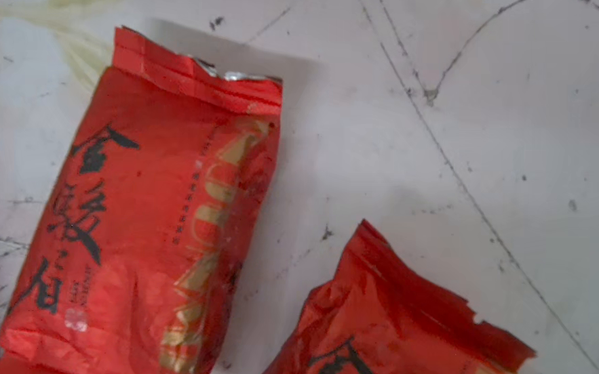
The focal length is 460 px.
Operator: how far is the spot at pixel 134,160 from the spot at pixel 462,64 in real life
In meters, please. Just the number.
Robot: 0.099
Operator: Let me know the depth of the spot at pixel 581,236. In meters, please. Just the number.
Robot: 0.129
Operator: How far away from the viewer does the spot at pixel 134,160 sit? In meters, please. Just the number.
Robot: 0.121
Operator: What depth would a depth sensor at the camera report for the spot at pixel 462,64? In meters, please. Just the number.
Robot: 0.142
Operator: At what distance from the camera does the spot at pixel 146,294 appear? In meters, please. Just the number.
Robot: 0.115
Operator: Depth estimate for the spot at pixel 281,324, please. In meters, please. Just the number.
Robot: 0.137
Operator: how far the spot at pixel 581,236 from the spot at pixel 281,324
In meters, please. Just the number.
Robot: 0.094
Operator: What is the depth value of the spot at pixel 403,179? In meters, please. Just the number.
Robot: 0.139
